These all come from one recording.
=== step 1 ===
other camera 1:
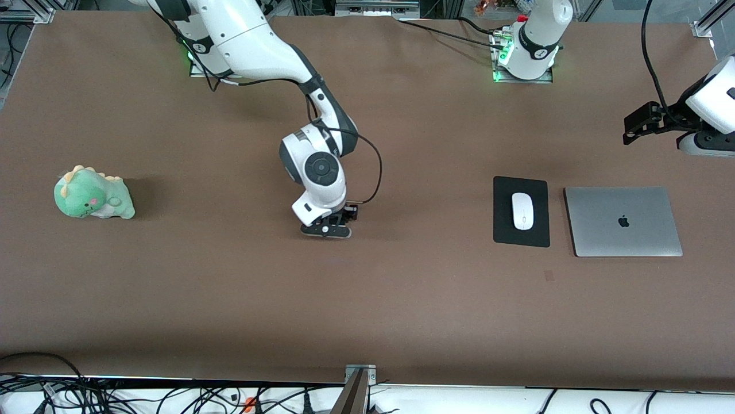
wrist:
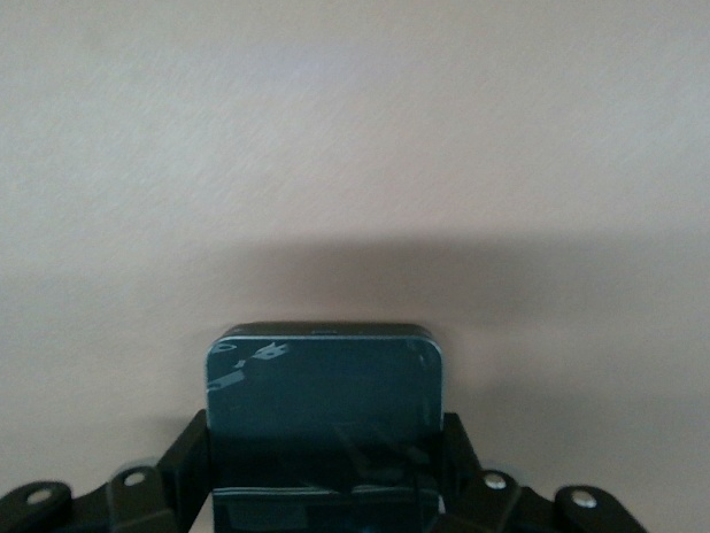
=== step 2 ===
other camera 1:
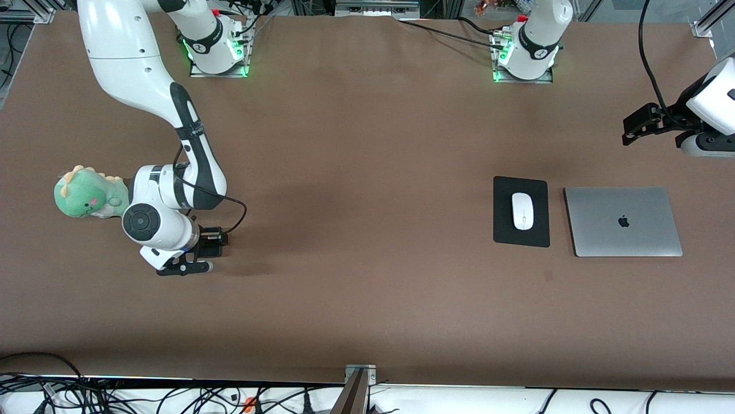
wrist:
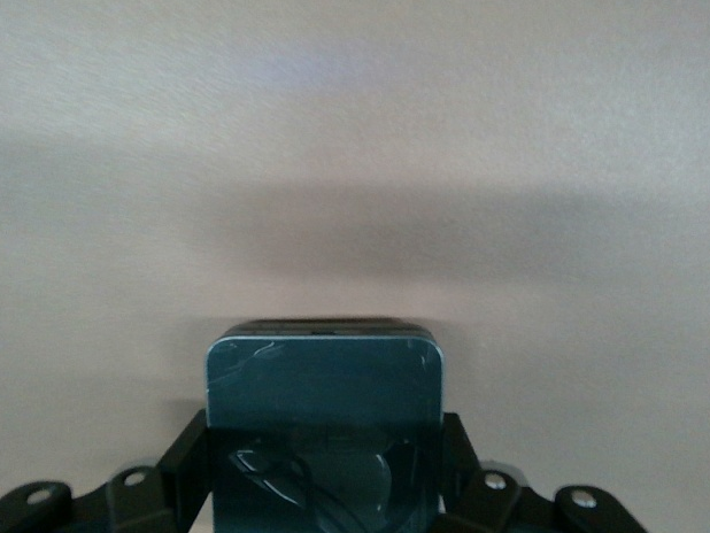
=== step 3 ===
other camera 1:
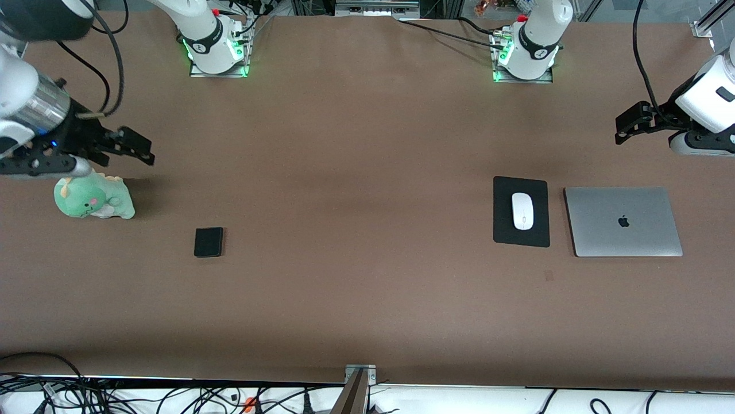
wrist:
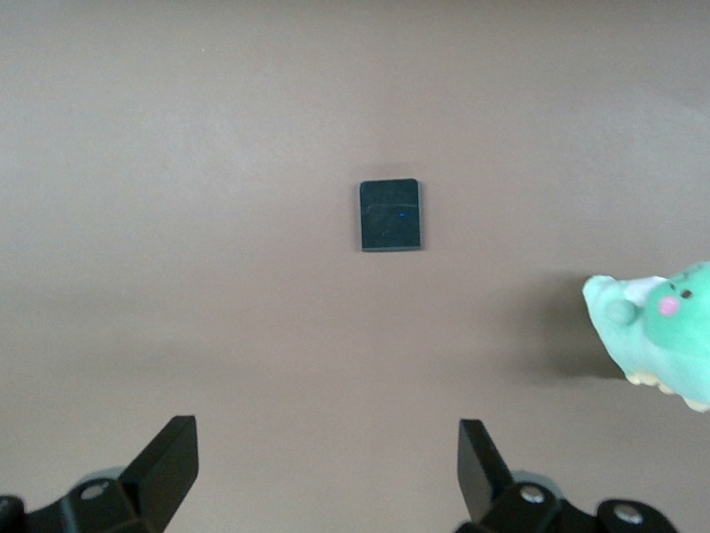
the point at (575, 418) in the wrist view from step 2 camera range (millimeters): 165
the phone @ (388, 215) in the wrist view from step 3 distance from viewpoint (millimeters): 538
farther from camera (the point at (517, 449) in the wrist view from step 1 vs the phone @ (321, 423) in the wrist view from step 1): point at (517, 449) in the wrist view from step 1
